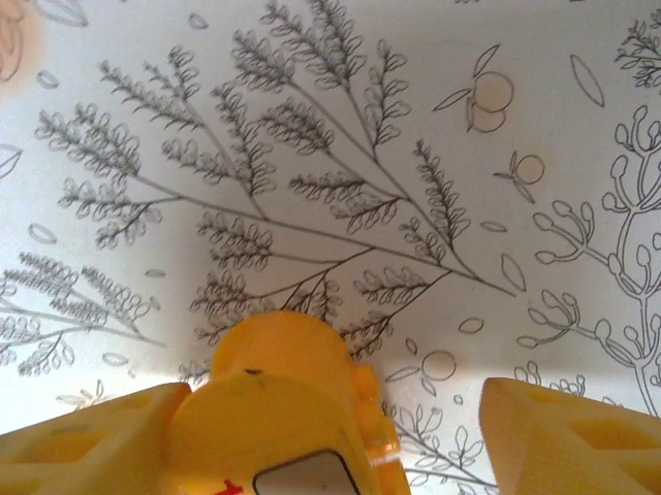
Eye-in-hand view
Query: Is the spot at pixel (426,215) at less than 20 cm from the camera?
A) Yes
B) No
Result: A
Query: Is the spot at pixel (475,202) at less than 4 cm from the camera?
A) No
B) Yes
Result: A
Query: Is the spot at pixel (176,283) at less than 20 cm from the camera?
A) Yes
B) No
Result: A
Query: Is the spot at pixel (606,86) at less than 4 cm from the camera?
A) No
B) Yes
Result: A
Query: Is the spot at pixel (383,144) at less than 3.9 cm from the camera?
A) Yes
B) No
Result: B
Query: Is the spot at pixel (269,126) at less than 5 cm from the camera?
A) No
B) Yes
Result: A
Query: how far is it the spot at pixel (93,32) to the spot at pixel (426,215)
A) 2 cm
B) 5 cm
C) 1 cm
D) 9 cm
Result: D
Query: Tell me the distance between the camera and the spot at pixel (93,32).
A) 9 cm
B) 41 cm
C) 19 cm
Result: A
